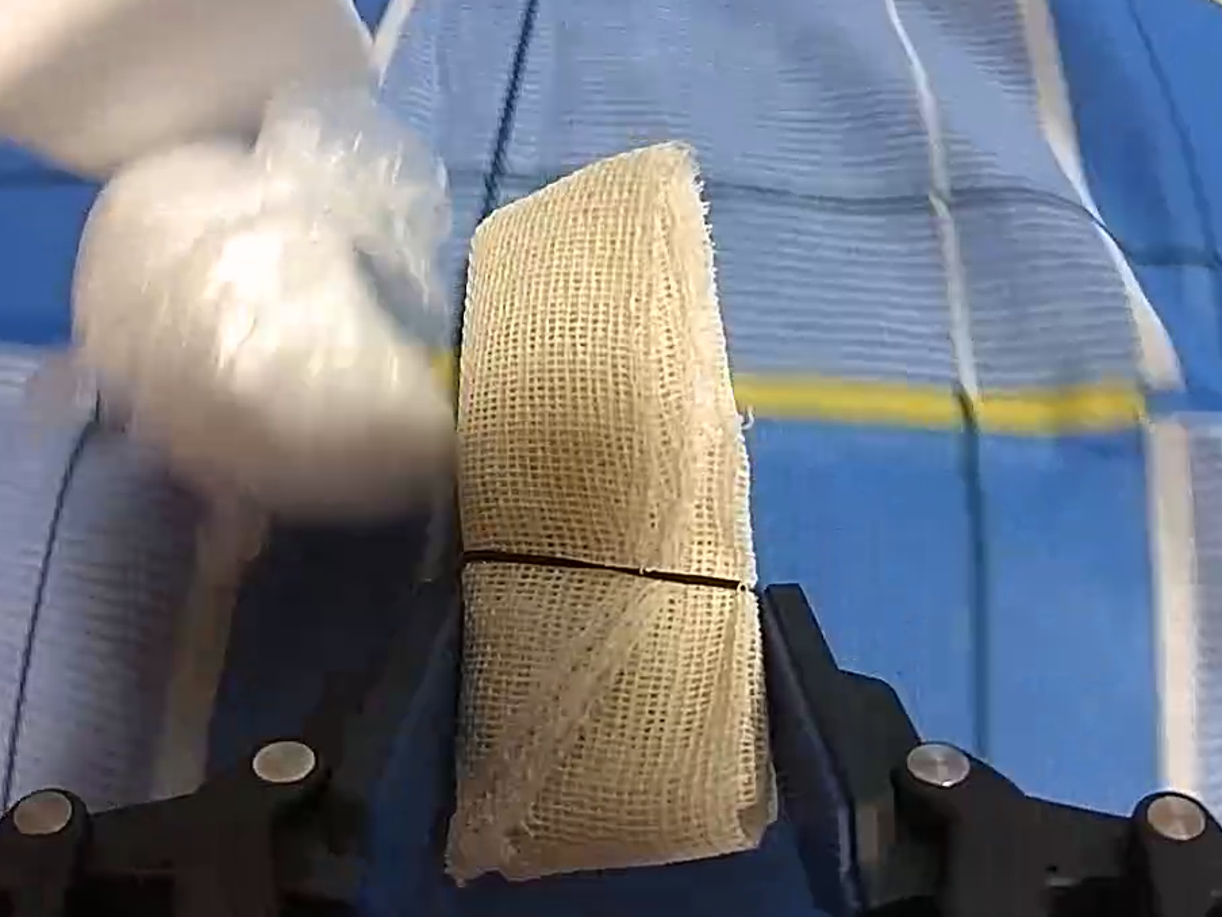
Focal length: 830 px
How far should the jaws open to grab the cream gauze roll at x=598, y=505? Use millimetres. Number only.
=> 42
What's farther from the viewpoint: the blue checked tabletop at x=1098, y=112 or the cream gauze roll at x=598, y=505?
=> blue checked tabletop
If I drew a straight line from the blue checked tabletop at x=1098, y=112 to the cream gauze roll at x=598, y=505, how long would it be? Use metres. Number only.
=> 0.163
